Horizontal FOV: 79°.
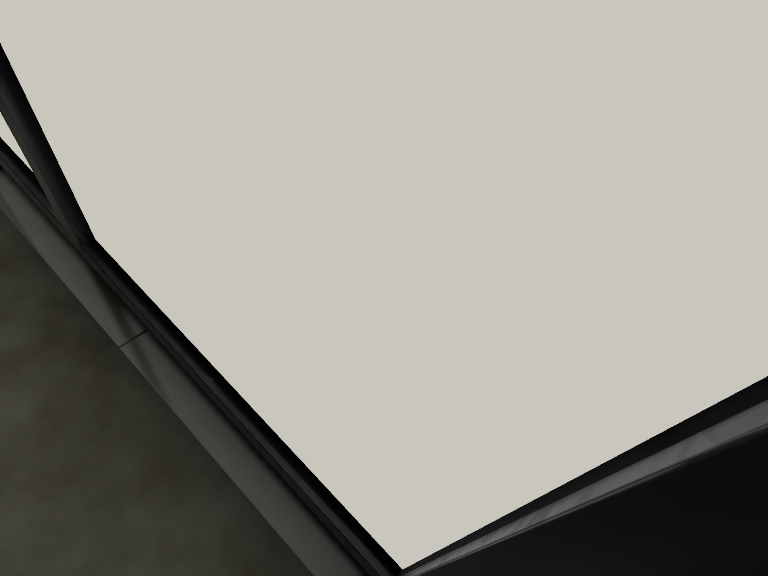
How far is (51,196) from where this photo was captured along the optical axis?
0.68 metres

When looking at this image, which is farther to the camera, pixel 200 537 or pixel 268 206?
pixel 200 537

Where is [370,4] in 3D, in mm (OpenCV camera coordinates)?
(-5, -98, 160)

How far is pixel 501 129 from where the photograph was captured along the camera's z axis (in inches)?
5.96

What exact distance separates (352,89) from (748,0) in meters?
0.13

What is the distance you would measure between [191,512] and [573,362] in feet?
1.94

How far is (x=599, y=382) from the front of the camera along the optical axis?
182 mm

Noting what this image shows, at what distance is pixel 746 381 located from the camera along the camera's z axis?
0.14 metres

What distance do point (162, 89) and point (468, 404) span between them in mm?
277

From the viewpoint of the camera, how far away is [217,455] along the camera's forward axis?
648 mm

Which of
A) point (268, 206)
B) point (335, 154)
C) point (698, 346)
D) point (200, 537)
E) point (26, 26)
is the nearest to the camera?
point (698, 346)

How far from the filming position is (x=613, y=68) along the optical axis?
12.0cm

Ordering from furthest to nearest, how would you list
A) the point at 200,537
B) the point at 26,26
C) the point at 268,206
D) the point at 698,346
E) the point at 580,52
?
the point at 200,537 → the point at 26,26 → the point at 268,206 → the point at 698,346 → the point at 580,52

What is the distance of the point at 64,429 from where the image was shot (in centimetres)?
63.5

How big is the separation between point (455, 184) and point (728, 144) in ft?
0.28

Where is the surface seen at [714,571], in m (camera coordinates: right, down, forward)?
(0.113, 0.097, 0.159)

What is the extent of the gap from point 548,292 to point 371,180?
91mm

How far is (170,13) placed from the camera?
248 mm

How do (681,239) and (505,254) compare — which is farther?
(505,254)

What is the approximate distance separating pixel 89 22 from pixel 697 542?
1.463 feet

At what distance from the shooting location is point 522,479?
0.854ft

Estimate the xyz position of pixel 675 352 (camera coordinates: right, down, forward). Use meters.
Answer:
(0.096, 0.021, 0.152)
